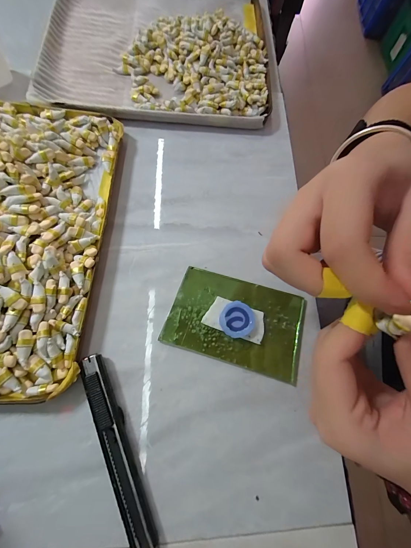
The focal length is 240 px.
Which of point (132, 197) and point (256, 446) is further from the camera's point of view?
point (132, 197)

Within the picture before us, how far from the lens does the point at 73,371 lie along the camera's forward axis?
0.531ft

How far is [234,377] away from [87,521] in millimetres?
122

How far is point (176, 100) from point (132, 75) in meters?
0.06

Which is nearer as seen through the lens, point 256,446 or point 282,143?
point 256,446

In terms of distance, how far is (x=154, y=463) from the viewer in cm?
16.1

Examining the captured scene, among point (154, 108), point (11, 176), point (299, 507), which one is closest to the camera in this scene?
point (299, 507)

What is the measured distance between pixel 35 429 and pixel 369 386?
0.22m

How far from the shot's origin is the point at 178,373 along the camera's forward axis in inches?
7.07

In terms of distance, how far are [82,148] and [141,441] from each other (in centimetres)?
24.4

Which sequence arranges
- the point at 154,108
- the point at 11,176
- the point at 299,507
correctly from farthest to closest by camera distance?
the point at 154,108 → the point at 11,176 → the point at 299,507

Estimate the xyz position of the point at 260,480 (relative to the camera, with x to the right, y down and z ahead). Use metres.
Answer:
(0.037, 0.138, 0.161)

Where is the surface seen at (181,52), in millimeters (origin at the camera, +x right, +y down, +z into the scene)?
(-26, -244, 267)

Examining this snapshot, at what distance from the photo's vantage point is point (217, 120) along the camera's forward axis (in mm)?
249

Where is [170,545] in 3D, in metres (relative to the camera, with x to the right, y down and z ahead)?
(-0.021, 0.166, 0.148)

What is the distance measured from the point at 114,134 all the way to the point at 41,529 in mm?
295

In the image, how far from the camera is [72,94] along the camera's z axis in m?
0.25

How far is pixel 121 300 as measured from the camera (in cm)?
19.3

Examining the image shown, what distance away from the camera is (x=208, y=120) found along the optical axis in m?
0.25

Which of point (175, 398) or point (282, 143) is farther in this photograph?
point (282, 143)

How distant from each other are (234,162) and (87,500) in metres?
0.29

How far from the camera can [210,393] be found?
0.581 ft

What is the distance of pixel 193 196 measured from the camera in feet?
0.75
